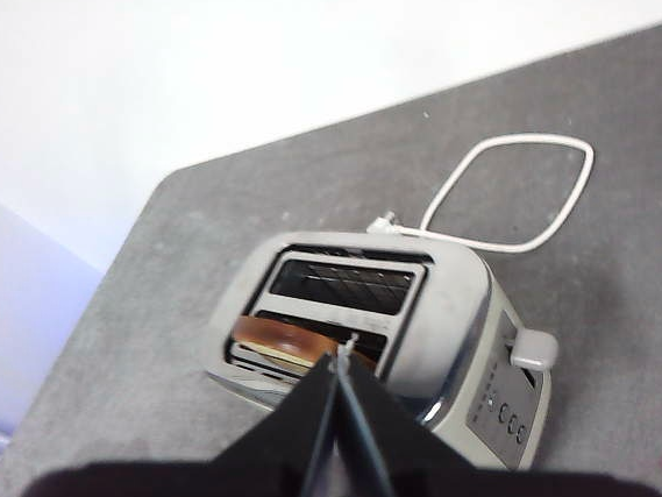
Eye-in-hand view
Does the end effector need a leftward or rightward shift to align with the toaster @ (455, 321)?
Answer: Right
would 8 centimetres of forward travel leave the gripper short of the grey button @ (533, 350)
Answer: Yes
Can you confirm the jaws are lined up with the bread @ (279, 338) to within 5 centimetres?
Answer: No
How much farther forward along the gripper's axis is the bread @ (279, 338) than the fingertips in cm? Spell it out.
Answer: Twenty-one centimetres
